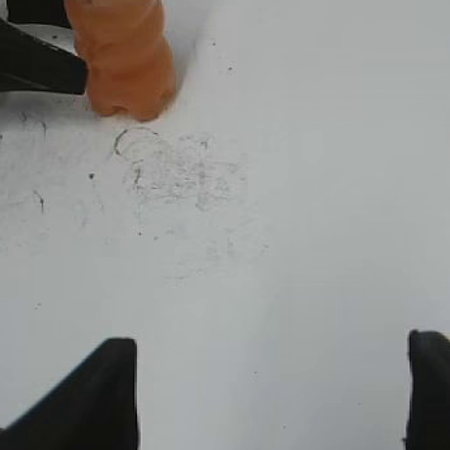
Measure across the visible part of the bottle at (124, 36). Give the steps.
Physical size ≈ 5.5 cm
Opposite edges: (76, 49), (164, 26)
Apparent size = √((164 - 76)² + (49 - 26)²) = 91 px
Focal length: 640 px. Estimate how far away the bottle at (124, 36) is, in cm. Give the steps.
Distance from the camera = focal length × physical size / apparent size = 640 × 5.5 / 91 = 38.7 cm
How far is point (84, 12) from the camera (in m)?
0.366
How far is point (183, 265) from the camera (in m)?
0.373
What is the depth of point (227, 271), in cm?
37.2
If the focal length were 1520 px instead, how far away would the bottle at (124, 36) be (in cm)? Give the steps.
Distance from the camera = focal length × physical size / apparent size = 1520 × 5.5 / 91 = 91.9 cm
